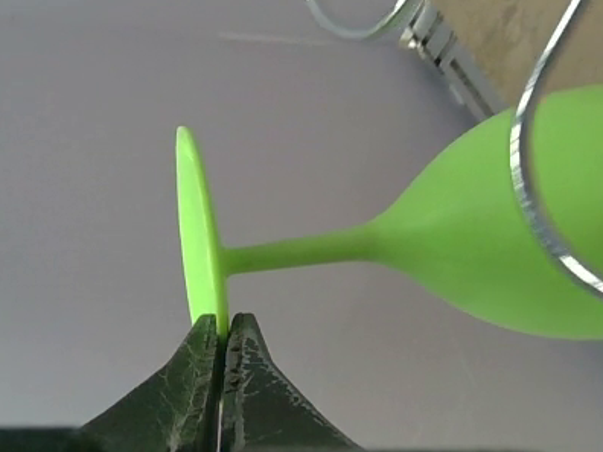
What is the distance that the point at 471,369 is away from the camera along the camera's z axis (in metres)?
0.44

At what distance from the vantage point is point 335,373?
1.292ft

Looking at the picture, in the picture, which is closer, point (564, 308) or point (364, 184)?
point (564, 308)

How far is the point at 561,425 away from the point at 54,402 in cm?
34.6

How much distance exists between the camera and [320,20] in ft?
1.92

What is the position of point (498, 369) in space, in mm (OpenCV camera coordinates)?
(146, 106, 447)

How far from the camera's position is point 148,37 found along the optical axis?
52.3cm

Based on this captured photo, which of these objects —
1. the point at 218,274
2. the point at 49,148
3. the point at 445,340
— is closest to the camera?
the point at 218,274

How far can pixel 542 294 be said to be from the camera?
0.534ft

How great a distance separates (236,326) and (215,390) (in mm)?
38

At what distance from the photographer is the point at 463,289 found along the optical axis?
16.7 cm

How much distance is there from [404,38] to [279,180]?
0.28 meters

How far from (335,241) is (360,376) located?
0.26 meters

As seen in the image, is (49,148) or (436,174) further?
(49,148)

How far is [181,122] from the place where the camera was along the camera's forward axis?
478mm

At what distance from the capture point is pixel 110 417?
83mm

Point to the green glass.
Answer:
[453,241]

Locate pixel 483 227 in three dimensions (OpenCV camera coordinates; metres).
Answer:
(0.048, 0.000, 0.159)
